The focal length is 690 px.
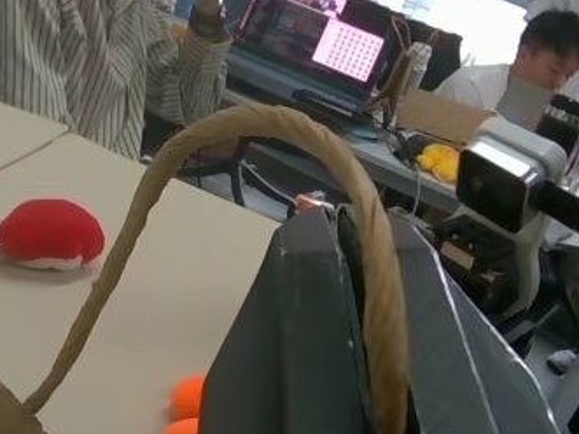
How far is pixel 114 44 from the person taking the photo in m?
1.081

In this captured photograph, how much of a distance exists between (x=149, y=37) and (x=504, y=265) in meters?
0.873

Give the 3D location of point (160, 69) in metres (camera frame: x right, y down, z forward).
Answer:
(-0.219, -0.249, 1.133)

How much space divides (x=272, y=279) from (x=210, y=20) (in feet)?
3.477

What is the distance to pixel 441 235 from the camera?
0.387 metres

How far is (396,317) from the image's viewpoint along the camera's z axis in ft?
0.216

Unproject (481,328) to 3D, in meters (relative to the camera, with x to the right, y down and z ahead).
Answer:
(0.019, 0.011, 0.071)

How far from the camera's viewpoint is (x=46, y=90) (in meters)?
0.936

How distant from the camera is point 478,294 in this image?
1.257 ft

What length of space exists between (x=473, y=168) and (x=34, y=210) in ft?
0.921

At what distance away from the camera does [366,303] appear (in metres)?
0.068

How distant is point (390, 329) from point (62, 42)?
1036mm

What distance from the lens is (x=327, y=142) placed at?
0.275 ft

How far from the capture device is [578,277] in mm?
393

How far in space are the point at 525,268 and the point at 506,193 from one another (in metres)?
0.050

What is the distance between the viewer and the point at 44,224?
0.447m

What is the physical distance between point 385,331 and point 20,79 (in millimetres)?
948

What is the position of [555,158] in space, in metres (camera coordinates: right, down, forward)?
(0.139, -0.032, 0.369)
